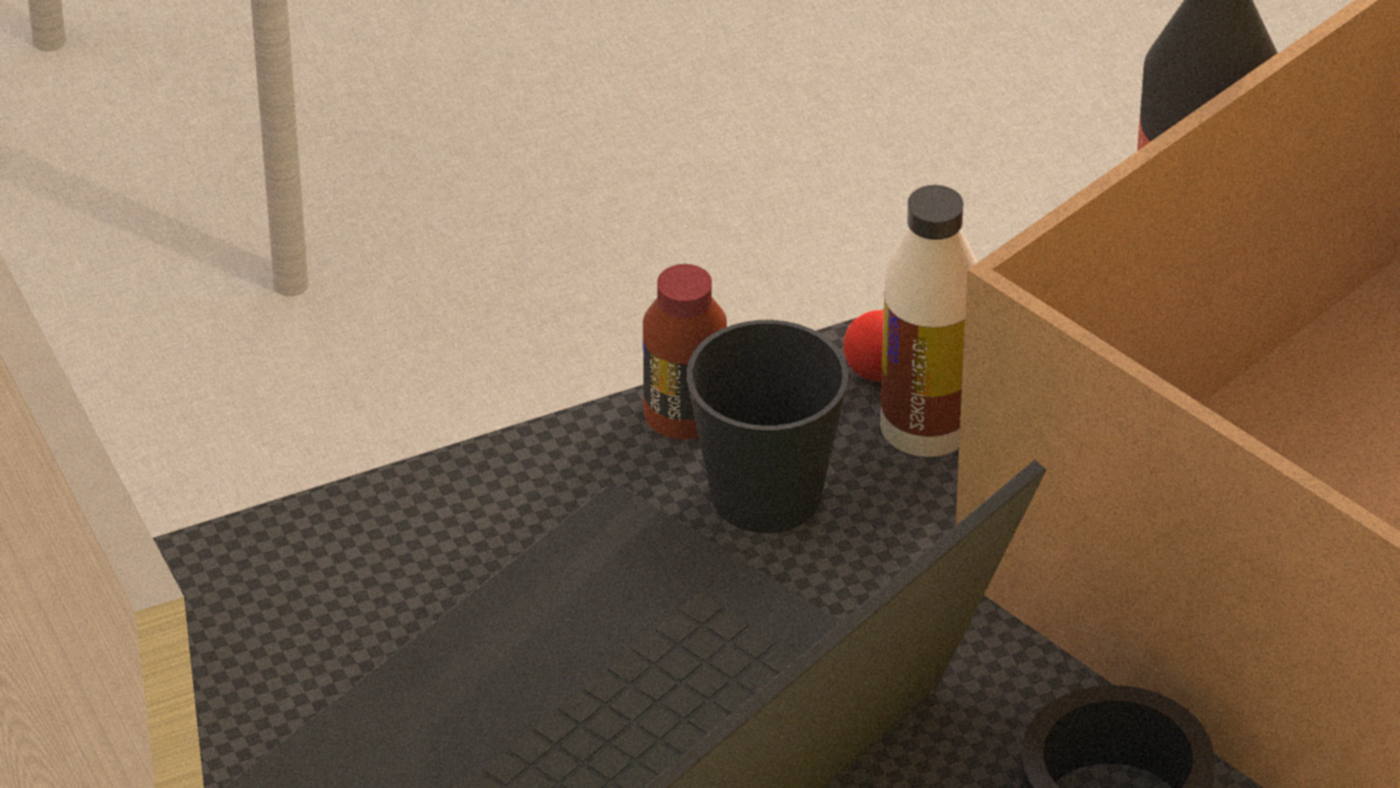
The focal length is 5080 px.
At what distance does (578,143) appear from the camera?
4.206 meters

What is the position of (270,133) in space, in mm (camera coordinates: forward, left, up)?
(3954, 334, 203)

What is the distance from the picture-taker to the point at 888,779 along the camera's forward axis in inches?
103.24

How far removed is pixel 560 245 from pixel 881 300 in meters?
0.266

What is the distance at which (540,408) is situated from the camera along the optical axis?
3.975 meters

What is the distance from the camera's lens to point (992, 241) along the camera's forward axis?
13.505 ft

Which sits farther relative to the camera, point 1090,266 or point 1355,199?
point 1355,199

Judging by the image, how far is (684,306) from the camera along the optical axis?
9.018 feet

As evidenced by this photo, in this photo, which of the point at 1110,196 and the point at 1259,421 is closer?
the point at 1110,196

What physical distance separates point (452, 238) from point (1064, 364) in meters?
1.612

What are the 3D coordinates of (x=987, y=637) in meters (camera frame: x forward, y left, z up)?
(2.696, -0.152, -0.129)

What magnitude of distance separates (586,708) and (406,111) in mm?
1654

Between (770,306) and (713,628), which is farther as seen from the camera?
(770,306)

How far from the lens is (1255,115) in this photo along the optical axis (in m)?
2.700

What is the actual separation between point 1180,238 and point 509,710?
438 mm

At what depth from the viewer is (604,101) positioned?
13.927 ft

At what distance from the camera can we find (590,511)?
9.017 feet
